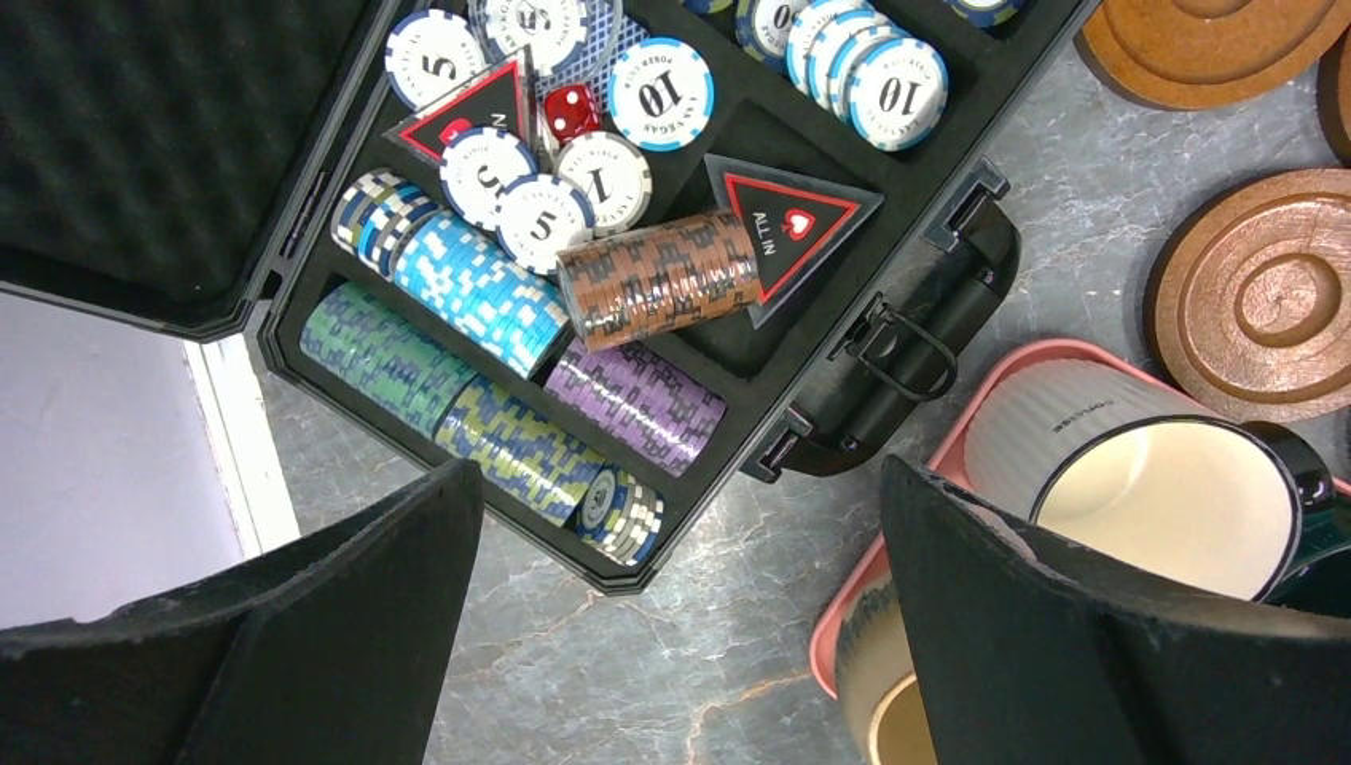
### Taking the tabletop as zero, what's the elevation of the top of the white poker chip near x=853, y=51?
4.6 cm

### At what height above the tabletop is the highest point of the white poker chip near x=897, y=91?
4.8 cm

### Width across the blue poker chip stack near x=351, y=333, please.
3.5 cm

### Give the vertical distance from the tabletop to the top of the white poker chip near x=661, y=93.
5.6 cm

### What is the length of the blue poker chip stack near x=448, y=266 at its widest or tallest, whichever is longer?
7.0 cm

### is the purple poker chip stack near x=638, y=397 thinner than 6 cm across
yes

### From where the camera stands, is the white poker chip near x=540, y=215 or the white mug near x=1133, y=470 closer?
the white poker chip

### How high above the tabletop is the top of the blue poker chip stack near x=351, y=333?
6.8 cm

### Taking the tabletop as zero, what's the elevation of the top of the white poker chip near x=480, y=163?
6.4 cm

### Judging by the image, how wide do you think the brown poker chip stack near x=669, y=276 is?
3.8 cm

